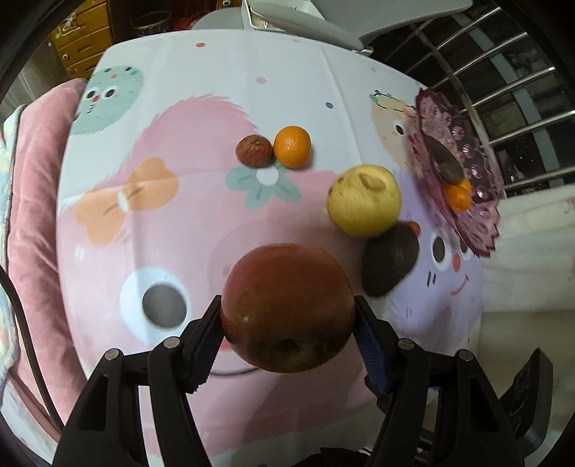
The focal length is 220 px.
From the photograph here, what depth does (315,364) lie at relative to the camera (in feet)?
0.30

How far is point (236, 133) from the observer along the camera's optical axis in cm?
19.7

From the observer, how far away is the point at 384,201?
0.553 ft

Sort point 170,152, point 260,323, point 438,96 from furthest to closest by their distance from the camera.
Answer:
point 438,96, point 170,152, point 260,323

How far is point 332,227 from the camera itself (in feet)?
0.72

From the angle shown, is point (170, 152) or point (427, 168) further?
point (427, 168)

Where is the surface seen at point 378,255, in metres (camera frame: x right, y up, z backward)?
(0.085, -0.010, -0.192)

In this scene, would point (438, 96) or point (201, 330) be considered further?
point (438, 96)

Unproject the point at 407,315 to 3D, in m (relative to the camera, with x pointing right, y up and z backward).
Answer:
(0.157, -0.093, -0.247)

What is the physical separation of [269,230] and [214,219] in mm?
50

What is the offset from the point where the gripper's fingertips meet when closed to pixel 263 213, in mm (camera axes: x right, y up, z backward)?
(-21, 62, -68)

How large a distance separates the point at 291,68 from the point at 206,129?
0.500 feet

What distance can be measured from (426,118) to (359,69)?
13.7cm

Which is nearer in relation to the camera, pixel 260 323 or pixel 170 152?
pixel 260 323

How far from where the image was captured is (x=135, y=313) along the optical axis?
0.15 meters

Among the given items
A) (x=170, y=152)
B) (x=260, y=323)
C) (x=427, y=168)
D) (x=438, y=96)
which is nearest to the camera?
(x=260, y=323)

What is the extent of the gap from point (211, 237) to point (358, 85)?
30.6 centimetres

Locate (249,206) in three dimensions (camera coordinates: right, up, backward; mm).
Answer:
(-33, 34, -195)

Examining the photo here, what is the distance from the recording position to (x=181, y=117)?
17.9cm

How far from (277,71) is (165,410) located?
323mm

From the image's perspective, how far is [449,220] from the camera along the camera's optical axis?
8.75 inches

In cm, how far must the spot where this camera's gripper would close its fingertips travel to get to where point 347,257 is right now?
11.4

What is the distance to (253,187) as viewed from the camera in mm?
198

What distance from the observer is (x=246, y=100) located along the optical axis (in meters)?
0.20

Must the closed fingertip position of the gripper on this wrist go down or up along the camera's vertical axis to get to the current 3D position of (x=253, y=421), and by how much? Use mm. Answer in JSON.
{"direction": "down", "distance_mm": 151}

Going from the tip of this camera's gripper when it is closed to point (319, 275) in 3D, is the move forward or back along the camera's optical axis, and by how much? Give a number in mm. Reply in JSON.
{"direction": "back", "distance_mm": 41}

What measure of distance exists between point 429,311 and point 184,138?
377 millimetres
